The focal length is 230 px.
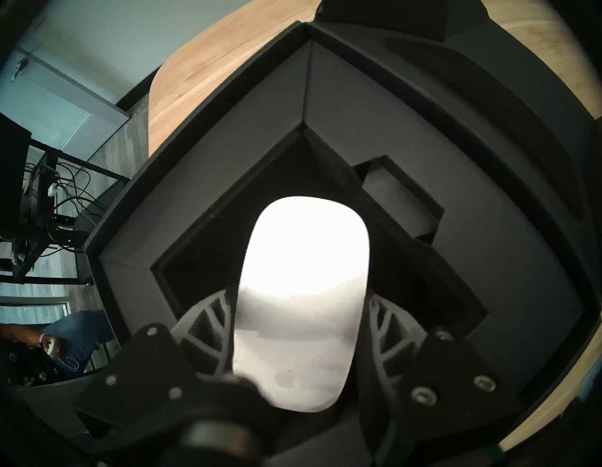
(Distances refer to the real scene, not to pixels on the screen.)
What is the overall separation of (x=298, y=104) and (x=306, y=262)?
82 mm

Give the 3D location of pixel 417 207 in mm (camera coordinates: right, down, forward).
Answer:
(56, -9, 105)

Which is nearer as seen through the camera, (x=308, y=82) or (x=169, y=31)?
(x=308, y=82)

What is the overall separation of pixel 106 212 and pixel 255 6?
1.502 ft

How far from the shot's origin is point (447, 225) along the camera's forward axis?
90 mm

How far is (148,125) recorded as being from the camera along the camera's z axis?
14.39 inches

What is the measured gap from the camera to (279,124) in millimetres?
119

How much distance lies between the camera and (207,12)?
1.228 meters

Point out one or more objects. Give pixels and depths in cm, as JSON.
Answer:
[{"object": "white mouse", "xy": [303, 277], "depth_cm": 10.3}, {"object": "box", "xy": [488, 228], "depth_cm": 8.5}]

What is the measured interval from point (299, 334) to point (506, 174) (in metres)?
0.113

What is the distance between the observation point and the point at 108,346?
4.047ft

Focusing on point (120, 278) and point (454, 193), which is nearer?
point (454, 193)

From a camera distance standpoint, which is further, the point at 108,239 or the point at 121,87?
the point at 121,87

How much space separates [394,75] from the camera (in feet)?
0.324

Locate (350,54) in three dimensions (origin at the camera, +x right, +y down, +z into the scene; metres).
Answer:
(0.027, -0.090, 0.110)

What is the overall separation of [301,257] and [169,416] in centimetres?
7.5

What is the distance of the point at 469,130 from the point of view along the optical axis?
0.283ft

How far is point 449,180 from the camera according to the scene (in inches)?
3.63
